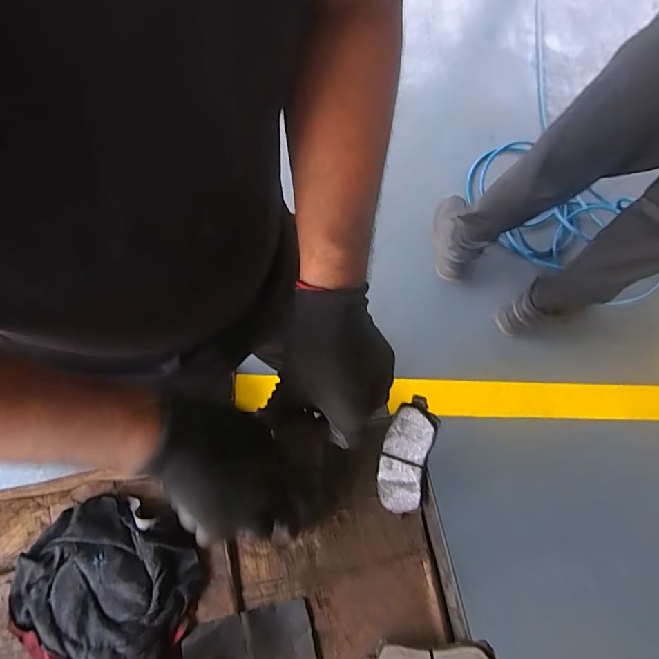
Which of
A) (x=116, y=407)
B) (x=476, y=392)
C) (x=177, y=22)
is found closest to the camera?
(x=177, y=22)

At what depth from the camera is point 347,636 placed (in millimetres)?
423

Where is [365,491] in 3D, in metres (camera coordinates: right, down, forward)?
(0.035, 0.164, 0.454)

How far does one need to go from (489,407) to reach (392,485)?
1.136m

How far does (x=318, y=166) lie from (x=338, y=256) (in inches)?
2.64

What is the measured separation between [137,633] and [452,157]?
1.715 m

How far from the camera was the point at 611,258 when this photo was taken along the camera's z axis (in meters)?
1.040

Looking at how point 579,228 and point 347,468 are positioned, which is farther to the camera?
point 579,228

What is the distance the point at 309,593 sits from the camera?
427mm

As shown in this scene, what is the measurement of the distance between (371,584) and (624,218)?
930 millimetres

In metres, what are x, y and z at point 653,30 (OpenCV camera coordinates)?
(0.511, -0.472, 0.770)

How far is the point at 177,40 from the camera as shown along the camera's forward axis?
0.620 feet

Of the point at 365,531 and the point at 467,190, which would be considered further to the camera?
the point at 467,190

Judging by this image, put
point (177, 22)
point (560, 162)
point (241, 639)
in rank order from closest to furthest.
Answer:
point (177, 22)
point (241, 639)
point (560, 162)

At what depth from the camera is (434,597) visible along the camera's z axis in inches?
17.29

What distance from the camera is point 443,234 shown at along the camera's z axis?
1.454 metres

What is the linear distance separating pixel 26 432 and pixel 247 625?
0.916 ft

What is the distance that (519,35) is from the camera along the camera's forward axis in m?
1.989

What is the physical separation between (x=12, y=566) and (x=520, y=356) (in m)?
1.424

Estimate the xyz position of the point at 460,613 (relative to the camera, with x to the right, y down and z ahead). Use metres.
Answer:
(0.120, 0.262, 0.415)

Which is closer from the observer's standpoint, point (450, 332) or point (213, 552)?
point (213, 552)

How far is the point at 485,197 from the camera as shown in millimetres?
1185

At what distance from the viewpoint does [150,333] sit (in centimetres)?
35.5
